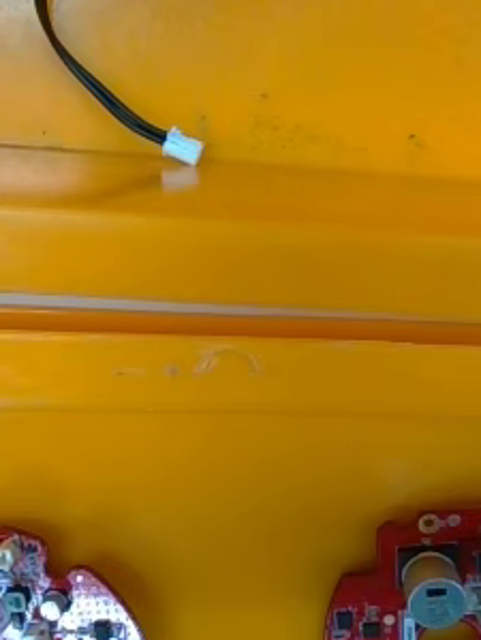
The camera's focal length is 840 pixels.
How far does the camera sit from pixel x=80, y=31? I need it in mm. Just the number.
196

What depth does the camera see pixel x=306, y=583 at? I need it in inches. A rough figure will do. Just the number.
9

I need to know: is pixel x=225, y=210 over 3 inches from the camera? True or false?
true

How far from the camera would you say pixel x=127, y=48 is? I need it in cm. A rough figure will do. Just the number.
20

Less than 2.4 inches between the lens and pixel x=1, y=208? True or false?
false

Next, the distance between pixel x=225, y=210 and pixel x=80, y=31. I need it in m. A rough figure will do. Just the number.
0.07

